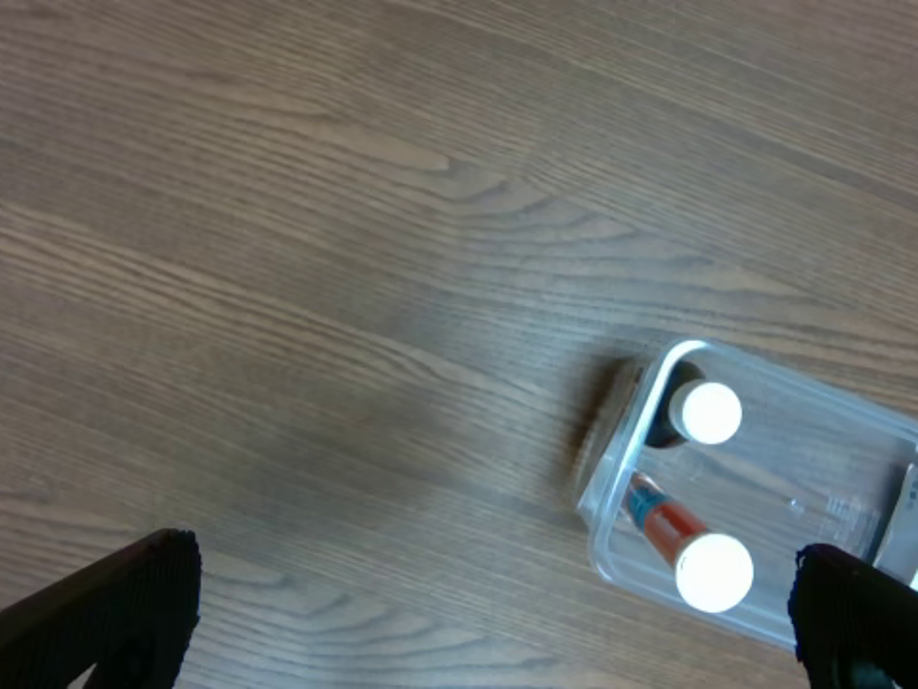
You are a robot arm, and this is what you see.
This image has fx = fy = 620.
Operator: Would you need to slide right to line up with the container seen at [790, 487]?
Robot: yes
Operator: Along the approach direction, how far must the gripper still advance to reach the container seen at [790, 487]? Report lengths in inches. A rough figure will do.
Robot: approximately 10 inches
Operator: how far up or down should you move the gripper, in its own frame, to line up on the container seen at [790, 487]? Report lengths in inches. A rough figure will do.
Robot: down by 8 inches
